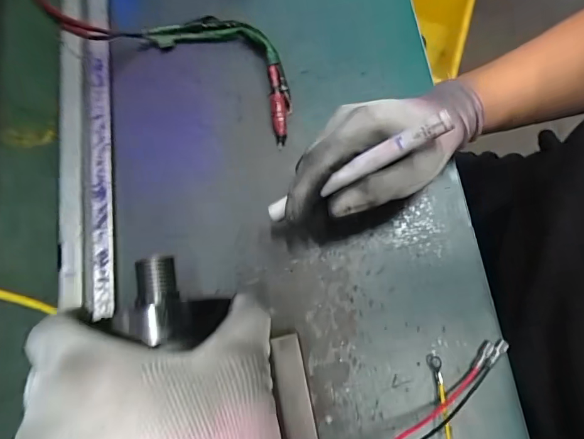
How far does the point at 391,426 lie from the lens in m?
0.303

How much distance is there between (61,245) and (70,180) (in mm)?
56

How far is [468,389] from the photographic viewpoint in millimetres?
298

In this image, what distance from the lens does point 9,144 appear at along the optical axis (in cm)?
37.8

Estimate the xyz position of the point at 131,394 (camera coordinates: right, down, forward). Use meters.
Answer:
(-0.058, 0.064, 0.154)

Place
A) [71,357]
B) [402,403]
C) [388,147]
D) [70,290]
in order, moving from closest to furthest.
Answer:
[71,357] < [388,147] < [402,403] < [70,290]

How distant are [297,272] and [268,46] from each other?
0.204 metres

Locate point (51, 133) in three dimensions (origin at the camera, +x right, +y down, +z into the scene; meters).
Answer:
(-0.211, -0.077, 0.375)

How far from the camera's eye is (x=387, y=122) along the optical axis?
0.276m

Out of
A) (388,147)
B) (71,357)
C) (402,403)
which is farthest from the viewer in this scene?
(402,403)

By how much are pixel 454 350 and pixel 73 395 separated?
265 mm

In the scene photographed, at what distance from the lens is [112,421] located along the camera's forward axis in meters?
0.147

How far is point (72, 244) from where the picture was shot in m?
0.352

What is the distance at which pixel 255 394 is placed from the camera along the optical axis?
0.168 meters

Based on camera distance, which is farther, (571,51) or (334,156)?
(571,51)

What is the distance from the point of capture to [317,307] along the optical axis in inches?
12.92

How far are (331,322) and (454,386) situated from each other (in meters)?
0.106

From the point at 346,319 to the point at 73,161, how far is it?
0.272 metres

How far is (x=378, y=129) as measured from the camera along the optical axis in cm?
27.6

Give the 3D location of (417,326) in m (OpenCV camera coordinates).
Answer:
(0.102, 0.086, 0.321)

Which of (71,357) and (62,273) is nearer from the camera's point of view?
(71,357)

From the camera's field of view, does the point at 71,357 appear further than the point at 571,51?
No
